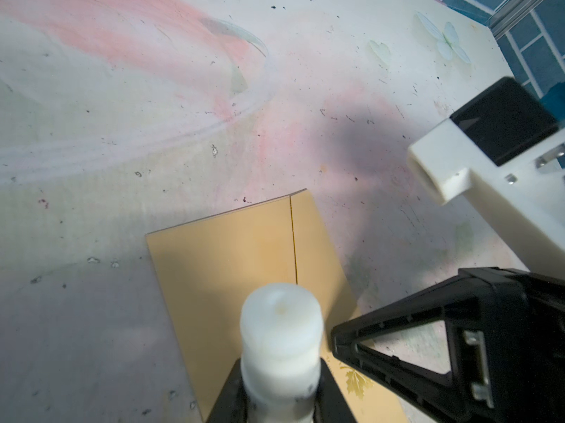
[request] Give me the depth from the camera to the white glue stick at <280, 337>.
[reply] roughly 5.9 cm
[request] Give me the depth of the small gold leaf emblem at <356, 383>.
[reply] roughly 14.0 cm
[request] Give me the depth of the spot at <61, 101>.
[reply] roughly 13.2 cm
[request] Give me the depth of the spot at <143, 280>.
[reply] roughly 11.6 cm
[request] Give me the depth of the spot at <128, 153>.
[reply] roughly 13.6 cm
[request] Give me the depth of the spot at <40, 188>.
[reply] roughly 11.3 cm
